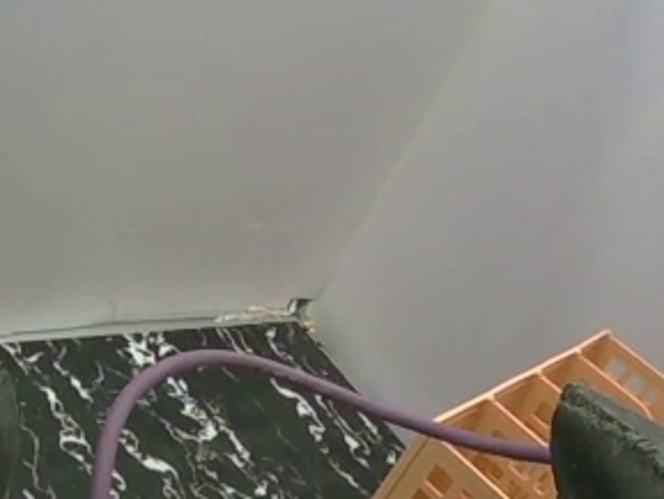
Find the distance between the surface at [474, 217] and the camera. Reply in plain English.
Answer: Close to 101.6 cm.
How far is the surface at [246, 196] from me, looking through this camera? Reply in plain English.
Answer: Depth: 97.6 cm.
In this picture, how far from the camera is the surface at [520, 148]? Reply in plain English.
Answer: I'd say 97.6 cm.
How far away from the viewer does the surface at [171, 258] sit? Reply in plain English.
Answer: Around 95.8 cm.
How far is the surface at [322, 102] from the surface at [474, 217]? Reply in plain English.
Answer: Approximately 21.5 cm.
Say the depth of the surface at [322, 102]. Reply in plain English.
Answer: It's about 95.4 cm away.
How much distance lies between the surface at [246, 196] and the surface at [267, 426], point to point? Reply in plain English.
Answer: They're about 24.7 cm apart.
